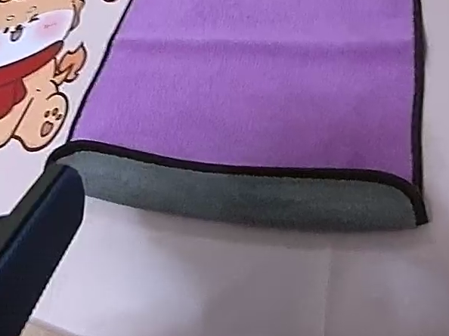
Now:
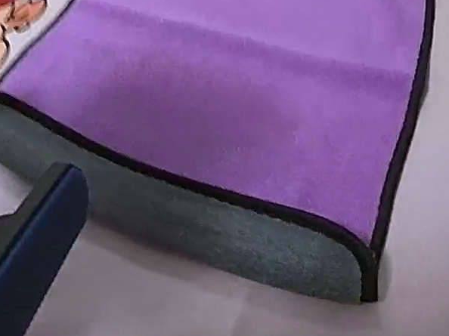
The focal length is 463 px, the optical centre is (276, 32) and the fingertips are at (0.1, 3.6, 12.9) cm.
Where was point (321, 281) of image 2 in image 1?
[383, 218]
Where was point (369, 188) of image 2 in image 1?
[400, 138]
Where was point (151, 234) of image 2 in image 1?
[247, 218]
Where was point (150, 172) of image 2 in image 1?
[232, 170]
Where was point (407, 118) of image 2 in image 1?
[416, 76]
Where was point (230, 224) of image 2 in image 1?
[305, 193]
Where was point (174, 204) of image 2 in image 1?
[258, 190]
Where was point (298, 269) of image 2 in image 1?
[363, 214]
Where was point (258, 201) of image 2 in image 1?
[319, 170]
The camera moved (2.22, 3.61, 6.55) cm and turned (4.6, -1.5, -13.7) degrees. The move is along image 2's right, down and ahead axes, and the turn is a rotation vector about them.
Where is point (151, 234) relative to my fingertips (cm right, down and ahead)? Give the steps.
In image 1: (247, 218)
Lens distortion: too large to triangulate
Estimated depth ≈ 23.1 cm
Right of the camera ≈ -6.9 cm
Down from the camera ≈ 11.2 cm
From the fingertips = (right, down, depth) - fingertips = (-6.9, 11.2, 23.1) - (0.1, 3.6, 12.9) = (-7.0, 7.6, 10.2) cm
Would closing now pinch that exact spot? no
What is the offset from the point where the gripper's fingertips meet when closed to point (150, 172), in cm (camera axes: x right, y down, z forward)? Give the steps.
In image 1: (232, 170)
Lens distortion: too large to triangulate
Estimated depth ≈ 25.9 cm
Right of the camera ≈ -7.5 cm
Down from the camera ≈ 8.4 cm
From the fingertips = (right, down, depth) - fingertips = (-7.5, 8.4, 25.9) - (0.1, 3.6, 12.9) = (-7.6, 4.8, 13.0) cm
Would closing now pinch that exact spot? no
